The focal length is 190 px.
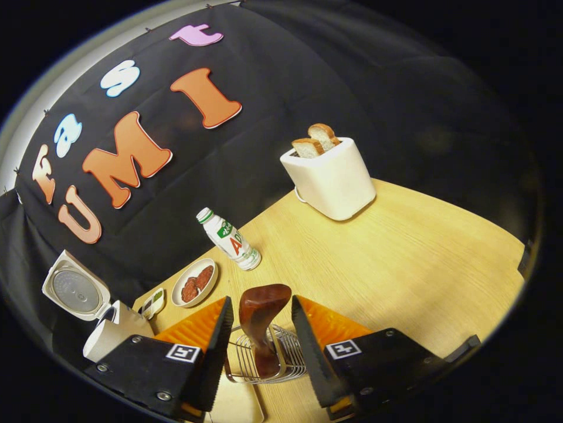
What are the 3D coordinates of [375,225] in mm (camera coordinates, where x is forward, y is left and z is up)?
(337, -185, -29)

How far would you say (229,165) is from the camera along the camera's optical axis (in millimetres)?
641

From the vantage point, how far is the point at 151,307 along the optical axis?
0.49 m

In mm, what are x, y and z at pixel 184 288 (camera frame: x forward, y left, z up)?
(482, 294, -274)

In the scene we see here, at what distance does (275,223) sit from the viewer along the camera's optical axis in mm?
561

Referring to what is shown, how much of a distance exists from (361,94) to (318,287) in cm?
79.5

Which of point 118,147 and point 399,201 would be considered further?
point 118,147

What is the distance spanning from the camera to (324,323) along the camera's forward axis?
0.10m

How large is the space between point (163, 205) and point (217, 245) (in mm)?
402

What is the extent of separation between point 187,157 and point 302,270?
22.21 inches

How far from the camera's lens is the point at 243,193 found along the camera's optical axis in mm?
694

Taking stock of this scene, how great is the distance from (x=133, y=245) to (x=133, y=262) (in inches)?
4.80

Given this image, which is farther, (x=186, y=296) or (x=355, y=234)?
(x=186, y=296)

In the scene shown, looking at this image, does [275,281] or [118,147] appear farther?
[118,147]

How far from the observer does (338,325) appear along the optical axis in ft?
0.30

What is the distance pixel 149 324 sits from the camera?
0.39 metres

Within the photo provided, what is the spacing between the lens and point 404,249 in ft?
0.84
